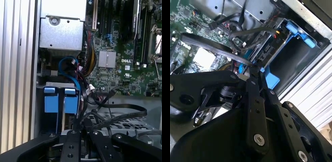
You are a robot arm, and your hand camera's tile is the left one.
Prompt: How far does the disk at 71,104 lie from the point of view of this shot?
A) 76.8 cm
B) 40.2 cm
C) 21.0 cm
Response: C

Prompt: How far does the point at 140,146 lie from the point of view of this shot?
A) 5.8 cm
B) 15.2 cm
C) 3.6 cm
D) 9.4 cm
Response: D

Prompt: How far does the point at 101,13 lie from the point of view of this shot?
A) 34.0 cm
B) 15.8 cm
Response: A

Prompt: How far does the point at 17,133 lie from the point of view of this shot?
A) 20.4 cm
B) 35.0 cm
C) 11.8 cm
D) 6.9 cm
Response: B

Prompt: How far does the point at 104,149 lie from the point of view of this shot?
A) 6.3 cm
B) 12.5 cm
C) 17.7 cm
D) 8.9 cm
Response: D

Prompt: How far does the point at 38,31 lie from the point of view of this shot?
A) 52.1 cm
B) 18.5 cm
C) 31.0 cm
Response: B

